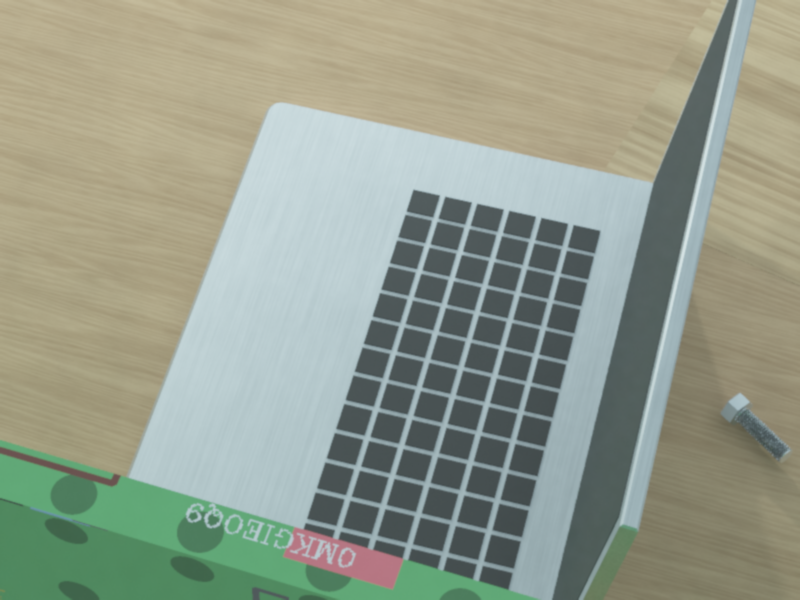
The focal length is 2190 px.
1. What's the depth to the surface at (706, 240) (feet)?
roughly 4.2 feet
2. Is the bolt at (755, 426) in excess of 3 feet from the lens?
yes
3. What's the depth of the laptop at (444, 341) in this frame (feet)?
roughly 4.0 feet
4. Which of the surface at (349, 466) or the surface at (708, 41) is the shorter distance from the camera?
the surface at (349, 466)
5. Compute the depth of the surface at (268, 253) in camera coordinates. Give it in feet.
roughly 4.1 feet
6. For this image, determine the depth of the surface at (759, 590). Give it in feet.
roughly 3.7 feet
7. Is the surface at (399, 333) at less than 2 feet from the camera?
no
